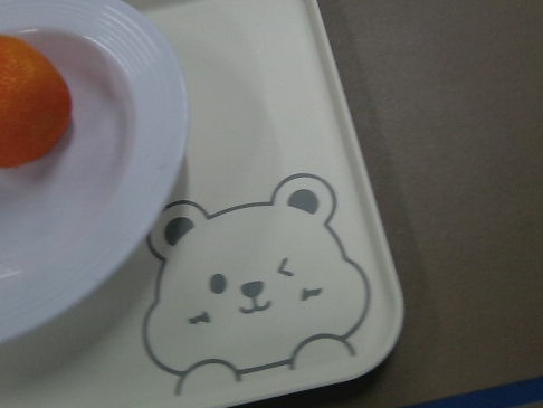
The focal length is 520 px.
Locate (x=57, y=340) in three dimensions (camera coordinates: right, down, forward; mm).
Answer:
(-109, 69, 270)

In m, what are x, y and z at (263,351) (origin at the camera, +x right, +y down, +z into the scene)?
(-0.004, 0.072, 0.257)

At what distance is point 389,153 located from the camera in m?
0.290

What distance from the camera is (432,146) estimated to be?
0.947ft

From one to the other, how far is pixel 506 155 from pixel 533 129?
0.078ft

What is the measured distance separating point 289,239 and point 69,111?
0.150 metres

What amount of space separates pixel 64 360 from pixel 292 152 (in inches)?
6.33

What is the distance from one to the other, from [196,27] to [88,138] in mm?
101

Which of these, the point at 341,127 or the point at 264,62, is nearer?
the point at 341,127

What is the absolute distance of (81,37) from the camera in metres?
0.306

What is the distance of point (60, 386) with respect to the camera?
0.858 feet

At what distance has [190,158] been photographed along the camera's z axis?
301 millimetres

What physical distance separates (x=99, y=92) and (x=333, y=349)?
0.198 m

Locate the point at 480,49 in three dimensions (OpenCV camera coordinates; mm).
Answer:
(128, -94, 307)

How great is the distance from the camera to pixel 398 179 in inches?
11.17

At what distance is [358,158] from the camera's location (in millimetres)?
277

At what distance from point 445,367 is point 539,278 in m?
0.066

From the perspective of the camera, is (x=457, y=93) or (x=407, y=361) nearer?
(x=407, y=361)

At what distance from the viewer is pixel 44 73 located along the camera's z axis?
0.281 metres

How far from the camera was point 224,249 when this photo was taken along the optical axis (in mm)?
278

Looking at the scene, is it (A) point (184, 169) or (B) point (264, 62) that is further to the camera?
(B) point (264, 62)

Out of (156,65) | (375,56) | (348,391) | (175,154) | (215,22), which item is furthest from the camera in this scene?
(215,22)

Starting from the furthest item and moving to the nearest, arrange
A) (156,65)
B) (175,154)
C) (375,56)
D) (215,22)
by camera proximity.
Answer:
(215,22) > (375,56) > (156,65) > (175,154)
